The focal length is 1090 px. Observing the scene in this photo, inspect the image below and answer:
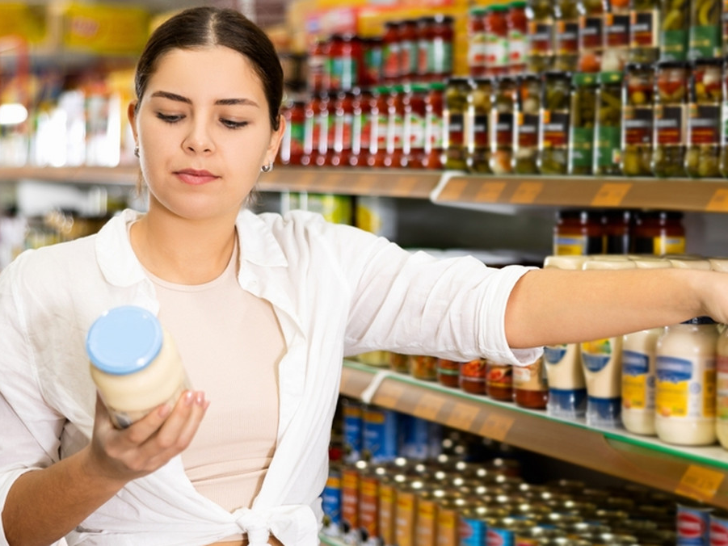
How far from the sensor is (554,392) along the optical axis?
2095mm

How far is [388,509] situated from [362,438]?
0.44 metres

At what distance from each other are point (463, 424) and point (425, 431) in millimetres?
718

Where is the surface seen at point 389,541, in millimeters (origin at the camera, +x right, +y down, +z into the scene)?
(62, 668, 2700)

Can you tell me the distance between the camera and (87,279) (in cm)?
161

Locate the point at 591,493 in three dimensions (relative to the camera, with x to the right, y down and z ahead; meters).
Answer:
(0.53, 0.52, 2.53)

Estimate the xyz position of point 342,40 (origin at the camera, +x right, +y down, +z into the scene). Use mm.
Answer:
(-63, -670, 3137)

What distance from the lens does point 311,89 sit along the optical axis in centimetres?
330

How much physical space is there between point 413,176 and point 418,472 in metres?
0.77

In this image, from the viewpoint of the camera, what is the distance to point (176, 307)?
63.8 inches

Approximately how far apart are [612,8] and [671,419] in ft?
2.93

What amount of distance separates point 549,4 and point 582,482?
1215 mm

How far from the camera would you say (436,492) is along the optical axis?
2.55m

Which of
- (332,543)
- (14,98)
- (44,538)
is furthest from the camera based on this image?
(14,98)

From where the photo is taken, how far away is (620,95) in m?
2.11

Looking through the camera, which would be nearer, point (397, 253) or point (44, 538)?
point (44, 538)

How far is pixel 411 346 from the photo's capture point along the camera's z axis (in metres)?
1.73

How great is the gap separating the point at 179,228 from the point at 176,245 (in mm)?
28

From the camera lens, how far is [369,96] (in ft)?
9.78

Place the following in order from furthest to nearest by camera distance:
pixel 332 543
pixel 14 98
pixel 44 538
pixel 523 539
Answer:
pixel 14 98 > pixel 332 543 > pixel 523 539 > pixel 44 538

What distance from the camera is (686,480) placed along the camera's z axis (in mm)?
1711

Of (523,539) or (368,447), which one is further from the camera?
(368,447)

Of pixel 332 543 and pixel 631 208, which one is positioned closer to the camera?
pixel 631 208
